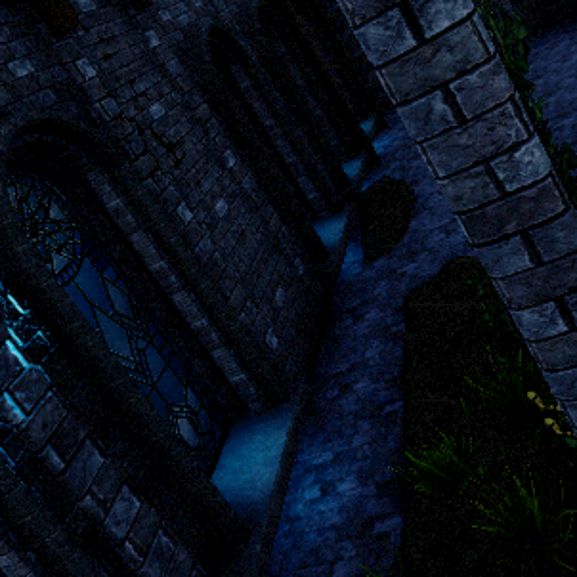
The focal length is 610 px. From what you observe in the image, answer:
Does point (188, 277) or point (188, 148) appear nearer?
point (188, 277)

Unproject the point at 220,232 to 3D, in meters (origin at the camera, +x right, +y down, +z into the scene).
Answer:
(-0.87, -0.77, 7.74)

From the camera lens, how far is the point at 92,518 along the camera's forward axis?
15.6 feet

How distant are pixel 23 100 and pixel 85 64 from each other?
1140mm

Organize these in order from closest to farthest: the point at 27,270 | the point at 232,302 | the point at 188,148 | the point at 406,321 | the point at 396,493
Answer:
the point at 27,270 → the point at 396,493 → the point at 232,302 → the point at 188,148 → the point at 406,321

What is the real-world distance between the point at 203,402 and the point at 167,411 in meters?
0.63

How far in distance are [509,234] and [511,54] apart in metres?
0.84

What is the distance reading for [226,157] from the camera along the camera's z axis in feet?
27.7

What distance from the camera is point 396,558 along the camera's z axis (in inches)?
215

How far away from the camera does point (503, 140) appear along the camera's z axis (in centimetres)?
263

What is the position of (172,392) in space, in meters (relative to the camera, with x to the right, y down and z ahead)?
(-1.21, 1.02, 6.61)

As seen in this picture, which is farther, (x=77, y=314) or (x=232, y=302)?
(x=232, y=302)

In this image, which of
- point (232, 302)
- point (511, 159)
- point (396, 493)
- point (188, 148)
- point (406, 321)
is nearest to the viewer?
point (511, 159)

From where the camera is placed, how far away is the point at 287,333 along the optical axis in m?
8.36

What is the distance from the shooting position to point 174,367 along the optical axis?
22.2 feet

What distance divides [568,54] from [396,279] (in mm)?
8253

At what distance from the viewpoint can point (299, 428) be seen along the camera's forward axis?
7.00 metres

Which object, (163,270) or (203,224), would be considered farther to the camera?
(203,224)

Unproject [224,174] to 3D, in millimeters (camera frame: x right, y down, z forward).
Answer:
(-902, -1629, 8360)

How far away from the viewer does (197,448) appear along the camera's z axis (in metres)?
6.67

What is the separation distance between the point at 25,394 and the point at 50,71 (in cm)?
330

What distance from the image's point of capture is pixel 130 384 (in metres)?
5.13

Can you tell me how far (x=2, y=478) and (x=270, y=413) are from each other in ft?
11.8
